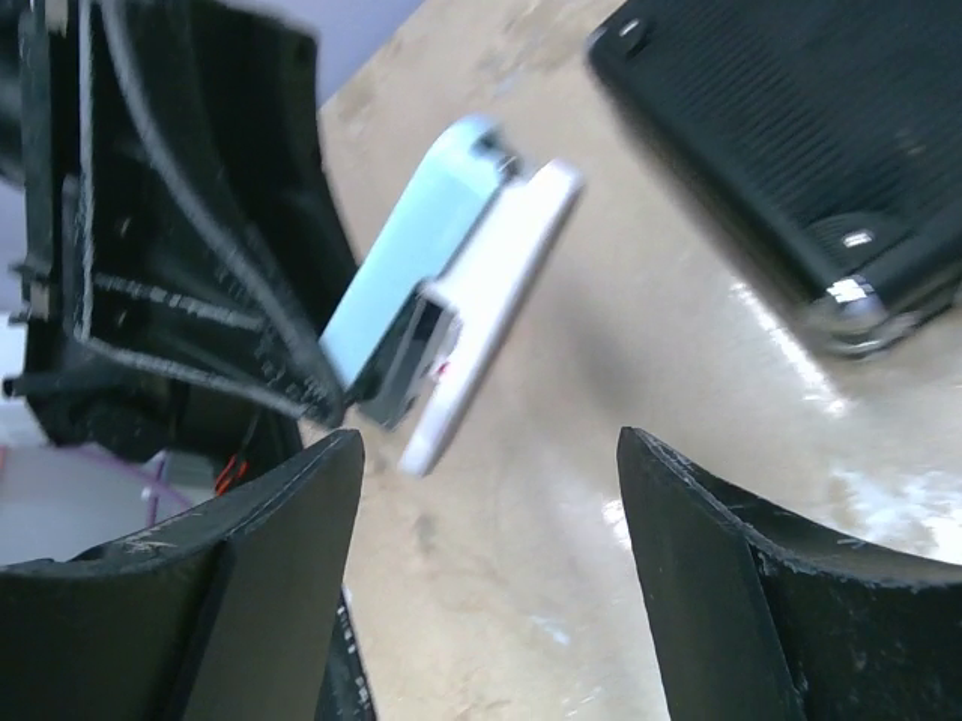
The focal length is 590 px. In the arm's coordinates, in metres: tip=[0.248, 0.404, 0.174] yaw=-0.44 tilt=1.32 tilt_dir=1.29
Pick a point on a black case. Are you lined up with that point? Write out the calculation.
Black case: pixel (809, 113)
Spot straight below the gripper: (667, 522)
Gap right in the image ≈ 0.091 m
Gap up in the image ≈ 0.139 m
Image right, in the arm's axes = (cos(yaw), sin(yaw)) = (cos(-0.44), sin(-0.44)) = (0.905, -0.426)
Image up, in the arm's axes = (-sin(yaw), cos(yaw)) = (0.426, 0.905)
Move = gap right * image right + gap up * image up = 0.091 * (0.905, -0.426) + 0.139 * (0.426, 0.905) = (0.142, 0.087) m
Goal = tip + move = (0.248, 0.404) + (0.142, 0.087) = (0.390, 0.491) m
Distance to move = sqrt(0.142^2 + 0.087^2) = 0.167 m
Lined up (within 0.02 m)? 0.167 >= 0.02, so no
